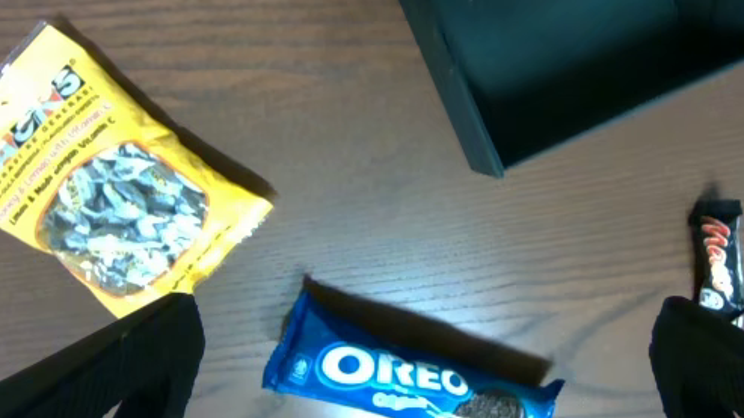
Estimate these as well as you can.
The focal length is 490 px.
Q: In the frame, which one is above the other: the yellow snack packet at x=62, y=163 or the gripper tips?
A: the yellow snack packet at x=62, y=163
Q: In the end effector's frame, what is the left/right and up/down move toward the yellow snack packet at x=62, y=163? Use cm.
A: left: 20.2 / down: 5.6
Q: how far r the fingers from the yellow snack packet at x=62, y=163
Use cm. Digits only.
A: 27.0
